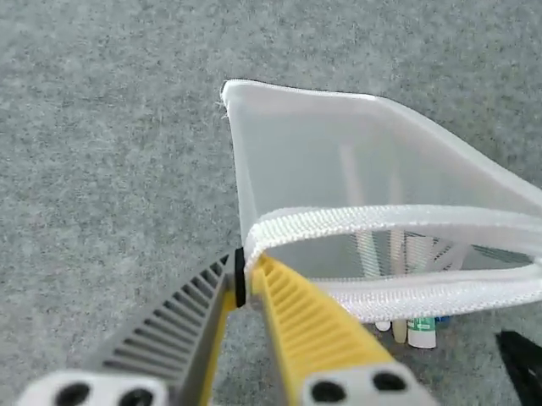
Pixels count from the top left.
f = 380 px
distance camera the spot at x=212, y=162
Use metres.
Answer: 0.30 metres
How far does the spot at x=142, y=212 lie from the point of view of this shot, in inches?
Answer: 11 inches
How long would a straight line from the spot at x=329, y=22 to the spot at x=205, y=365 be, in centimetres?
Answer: 30 centimetres
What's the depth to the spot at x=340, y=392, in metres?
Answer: 0.07 metres
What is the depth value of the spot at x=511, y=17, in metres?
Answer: 0.33 metres
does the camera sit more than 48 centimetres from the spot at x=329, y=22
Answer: no
